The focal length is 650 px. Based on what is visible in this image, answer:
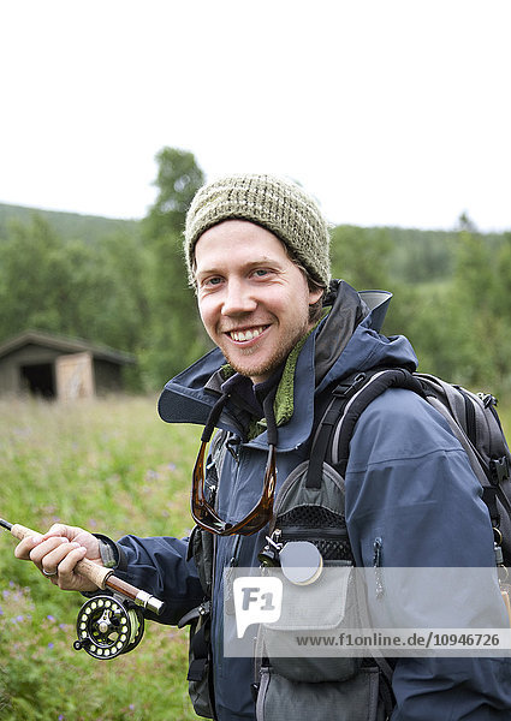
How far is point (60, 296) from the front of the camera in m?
61.0

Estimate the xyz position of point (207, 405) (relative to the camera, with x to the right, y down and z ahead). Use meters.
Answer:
(-0.20, 0.19, 2.68)

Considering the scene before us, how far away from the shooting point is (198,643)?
8.16 ft

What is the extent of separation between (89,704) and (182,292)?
31.0m

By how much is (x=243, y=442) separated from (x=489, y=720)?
121 cm

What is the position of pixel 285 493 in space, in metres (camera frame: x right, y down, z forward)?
(0.10, 0.42, 2.07)

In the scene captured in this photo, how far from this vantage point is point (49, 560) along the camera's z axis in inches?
95.6

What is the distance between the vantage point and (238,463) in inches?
97.2

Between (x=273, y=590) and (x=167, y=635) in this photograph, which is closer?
(x=273, y=590)

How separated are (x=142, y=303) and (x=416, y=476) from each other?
65273 mm

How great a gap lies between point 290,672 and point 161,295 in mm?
33505

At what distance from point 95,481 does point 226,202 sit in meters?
7.43

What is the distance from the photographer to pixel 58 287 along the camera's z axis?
199 feet

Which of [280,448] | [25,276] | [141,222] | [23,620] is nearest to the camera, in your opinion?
[280,448]

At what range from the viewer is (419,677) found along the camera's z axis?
5.68 ft

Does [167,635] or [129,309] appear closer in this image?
[167,635]

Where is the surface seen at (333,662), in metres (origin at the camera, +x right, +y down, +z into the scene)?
(0.23, 0.87, 1.88)

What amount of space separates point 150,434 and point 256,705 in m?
10.1

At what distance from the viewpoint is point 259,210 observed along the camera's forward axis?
233 cm

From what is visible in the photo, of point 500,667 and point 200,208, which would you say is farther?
point 200,208

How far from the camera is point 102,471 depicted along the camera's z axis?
9.46m

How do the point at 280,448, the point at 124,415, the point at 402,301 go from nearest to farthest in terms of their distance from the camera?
the point at 280,448 < the point at 124,415 < the point at 402,301

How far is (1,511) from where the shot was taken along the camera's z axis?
7969 millimetres
